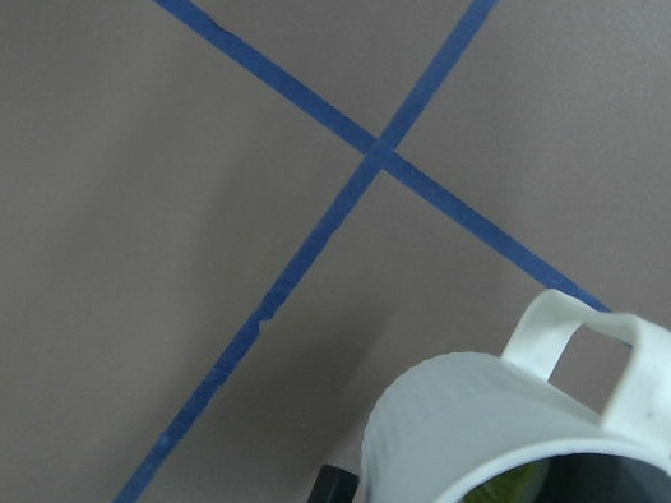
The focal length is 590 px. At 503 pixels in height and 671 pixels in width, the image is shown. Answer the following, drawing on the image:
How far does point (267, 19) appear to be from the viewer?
274 millimetres

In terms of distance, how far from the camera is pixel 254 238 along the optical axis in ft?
0.95

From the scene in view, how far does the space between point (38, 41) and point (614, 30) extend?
26.8 centimetres

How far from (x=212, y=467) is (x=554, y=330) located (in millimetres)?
193

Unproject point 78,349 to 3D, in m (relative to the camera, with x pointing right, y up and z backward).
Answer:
(-0.130, -0.049, -0.300)

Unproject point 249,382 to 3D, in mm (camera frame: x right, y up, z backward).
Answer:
(-44, -67, -304)

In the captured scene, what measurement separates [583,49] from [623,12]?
0.02m

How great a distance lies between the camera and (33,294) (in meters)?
0.29

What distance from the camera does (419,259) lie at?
0.962ft

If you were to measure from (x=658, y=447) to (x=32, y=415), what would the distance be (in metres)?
0.29

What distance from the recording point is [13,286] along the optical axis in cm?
29.5

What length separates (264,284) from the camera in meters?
0.29

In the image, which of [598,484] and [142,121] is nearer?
[598,484]

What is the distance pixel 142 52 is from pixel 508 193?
18.6 cm

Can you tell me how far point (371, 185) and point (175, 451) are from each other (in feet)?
0.56

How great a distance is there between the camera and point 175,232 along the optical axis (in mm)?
291

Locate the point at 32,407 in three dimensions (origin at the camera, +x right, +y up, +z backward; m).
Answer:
(-0.155, -0.080, -0.305)

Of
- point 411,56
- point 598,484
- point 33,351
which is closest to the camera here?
point 598,484

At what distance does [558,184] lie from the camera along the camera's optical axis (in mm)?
287

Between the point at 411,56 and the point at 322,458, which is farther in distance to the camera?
the point at 322,458

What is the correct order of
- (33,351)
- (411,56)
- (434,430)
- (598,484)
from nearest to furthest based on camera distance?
(434,430)
(598,484)
(411,56)
(33,351)

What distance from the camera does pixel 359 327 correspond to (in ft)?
0.98

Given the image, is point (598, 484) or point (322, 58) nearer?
point (598, 484)
